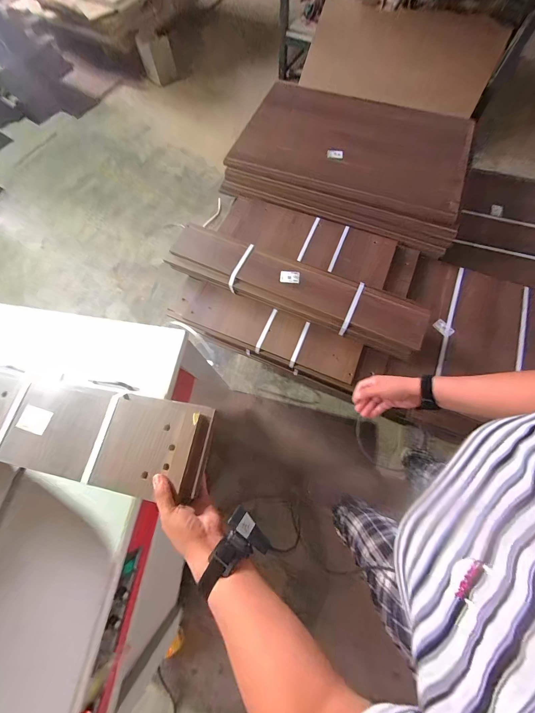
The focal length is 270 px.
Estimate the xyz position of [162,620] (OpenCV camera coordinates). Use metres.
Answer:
(-0.292, 0.730, 0.796)

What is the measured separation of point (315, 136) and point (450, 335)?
36.60 inches

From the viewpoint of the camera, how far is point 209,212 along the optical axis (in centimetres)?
167.6

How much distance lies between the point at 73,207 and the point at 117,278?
0.646 m

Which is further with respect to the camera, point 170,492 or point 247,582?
point 170,492

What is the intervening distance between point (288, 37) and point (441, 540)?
2.964 metres

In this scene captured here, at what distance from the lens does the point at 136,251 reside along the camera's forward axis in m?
1.556

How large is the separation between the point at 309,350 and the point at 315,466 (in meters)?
0.616

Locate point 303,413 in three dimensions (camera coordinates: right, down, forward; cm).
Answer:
(17.2, 25.8, 127.2)

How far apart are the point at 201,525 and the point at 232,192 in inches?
45.58

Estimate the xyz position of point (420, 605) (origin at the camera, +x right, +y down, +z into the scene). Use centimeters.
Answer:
(11.5, 18.5, 21.1)

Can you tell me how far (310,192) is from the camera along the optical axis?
1.007m

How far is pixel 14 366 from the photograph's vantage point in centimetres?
61.0

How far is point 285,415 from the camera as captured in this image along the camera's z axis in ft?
4.151

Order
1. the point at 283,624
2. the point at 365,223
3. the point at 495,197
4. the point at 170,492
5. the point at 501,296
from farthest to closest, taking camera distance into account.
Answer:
the point at 495,197
the point at 365,223
the point at 501,296
the point at 170,492
the point at 283,624

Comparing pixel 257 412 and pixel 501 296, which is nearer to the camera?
pixel 501 296

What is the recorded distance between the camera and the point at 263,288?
2.787 feet

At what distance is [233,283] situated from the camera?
85.3cm

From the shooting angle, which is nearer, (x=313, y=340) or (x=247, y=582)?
(x=247, y=582)

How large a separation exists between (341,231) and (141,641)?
1381 millimetres

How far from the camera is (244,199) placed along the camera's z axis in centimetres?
103.9

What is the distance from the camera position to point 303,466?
120.4cm

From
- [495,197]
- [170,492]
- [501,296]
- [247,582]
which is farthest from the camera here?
[495,197]
